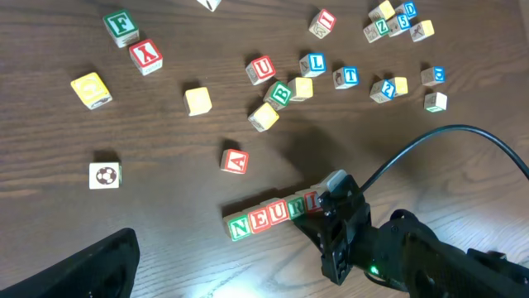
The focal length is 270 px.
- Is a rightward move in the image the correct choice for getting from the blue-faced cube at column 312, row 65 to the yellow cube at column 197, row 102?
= no
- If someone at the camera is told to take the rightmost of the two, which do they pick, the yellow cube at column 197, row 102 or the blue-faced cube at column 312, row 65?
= the blue-faced cube
